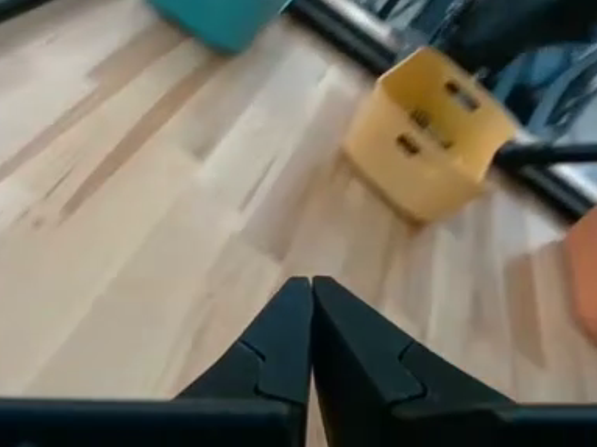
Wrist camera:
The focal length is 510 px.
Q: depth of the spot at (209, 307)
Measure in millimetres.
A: The depth is 316 millimetres.
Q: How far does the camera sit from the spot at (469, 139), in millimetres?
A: Its depth is about 617 millimetres.
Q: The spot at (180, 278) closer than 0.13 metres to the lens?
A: No.
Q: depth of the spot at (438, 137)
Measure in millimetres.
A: Roughly 630 millimetres.
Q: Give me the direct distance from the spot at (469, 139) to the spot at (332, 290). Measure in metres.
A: I get 0.568 metres.
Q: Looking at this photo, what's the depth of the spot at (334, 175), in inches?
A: The camera is 18.8 inches from the spot at (334, 175).
